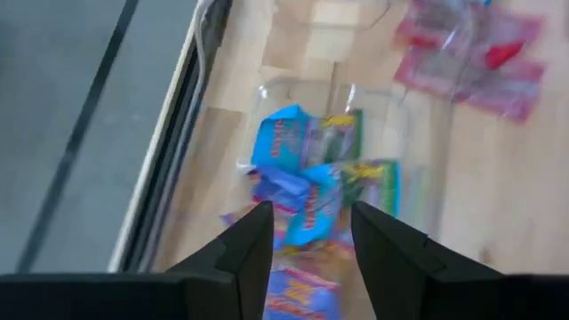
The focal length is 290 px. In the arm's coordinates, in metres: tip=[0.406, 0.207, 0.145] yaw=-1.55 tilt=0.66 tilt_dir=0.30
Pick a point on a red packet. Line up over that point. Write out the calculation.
Red packet: pixel (500, 90)
Going straight down, the gripper lands at: (333, 229)
Offset right in the image: about 0.144 m
Offset up in the image: about 0.114 m
Image right, in the arm's axes = (cos(yaw), sin(yaw)) = (cos(-1.55), sin(-1.55)) = (0.021, -1.000)
Image up, in the arm's axes = (-sin(yaw), cos(yaw)) = (1.000, 0.021)
Move = offset right * image right + offset up * image up = 0.144 * (0.021, -1.000) + 0.114 * (1.000, 0.021) = (0.117, -0.142) m
New position = tip + move = (0.406, 0.207) + (0.117, -0.142) = (0.523, 0.065) m
Length of the move = sqrt(0.117^2 + (-0.142)^2) = 0.184 m
Lined up to begin with (within 0.02 m)? 0.184 >= 0.02, so no
